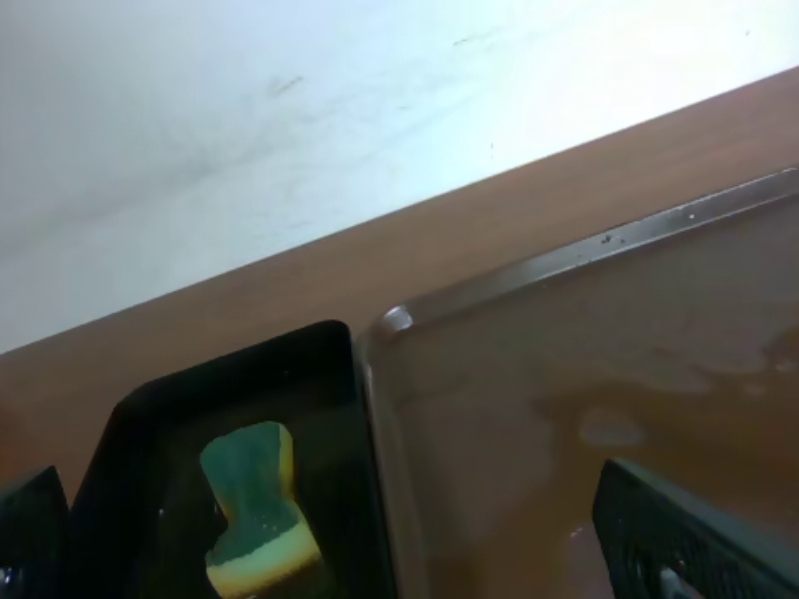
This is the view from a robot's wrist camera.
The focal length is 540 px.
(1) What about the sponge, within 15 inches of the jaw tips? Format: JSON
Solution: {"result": true}
